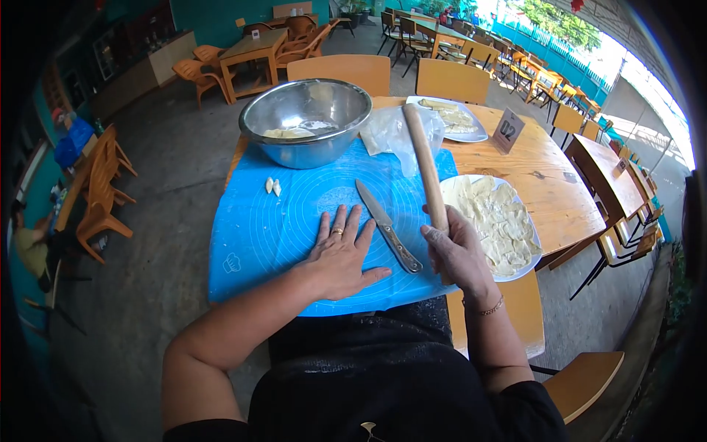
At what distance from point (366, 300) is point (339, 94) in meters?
0.40

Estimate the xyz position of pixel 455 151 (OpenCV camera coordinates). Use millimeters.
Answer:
(252, -188, 506)

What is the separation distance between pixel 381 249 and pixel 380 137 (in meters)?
0.23

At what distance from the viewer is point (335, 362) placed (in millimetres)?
255

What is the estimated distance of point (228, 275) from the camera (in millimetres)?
332

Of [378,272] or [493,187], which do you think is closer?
[378,272]

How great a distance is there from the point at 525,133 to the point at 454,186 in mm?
563

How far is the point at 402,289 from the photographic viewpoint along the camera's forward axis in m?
0.34

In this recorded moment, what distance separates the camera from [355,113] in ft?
1.46

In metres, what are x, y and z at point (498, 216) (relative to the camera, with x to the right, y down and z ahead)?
(0.300, -0.019, 0.406)

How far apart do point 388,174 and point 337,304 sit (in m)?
0.28

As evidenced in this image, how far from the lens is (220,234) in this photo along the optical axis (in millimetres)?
366

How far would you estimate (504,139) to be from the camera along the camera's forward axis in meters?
0.52

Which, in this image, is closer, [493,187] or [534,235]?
[534,235]

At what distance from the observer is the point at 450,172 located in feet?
1.54

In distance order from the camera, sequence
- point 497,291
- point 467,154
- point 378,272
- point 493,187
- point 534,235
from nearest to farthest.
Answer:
point 497,291 → point 378,272 → point 534,235 → point 493,187 → point 467,154

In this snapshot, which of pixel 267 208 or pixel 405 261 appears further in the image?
pixel 267 208

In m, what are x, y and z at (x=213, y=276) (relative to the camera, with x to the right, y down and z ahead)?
(-0.241, 0.086, 0.327)

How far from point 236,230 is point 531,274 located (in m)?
0.95

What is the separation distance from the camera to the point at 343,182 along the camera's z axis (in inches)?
17.24

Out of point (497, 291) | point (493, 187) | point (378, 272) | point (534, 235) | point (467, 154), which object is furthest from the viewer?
point (467, 154)

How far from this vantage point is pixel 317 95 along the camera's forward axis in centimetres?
42.7

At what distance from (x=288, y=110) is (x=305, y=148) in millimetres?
187
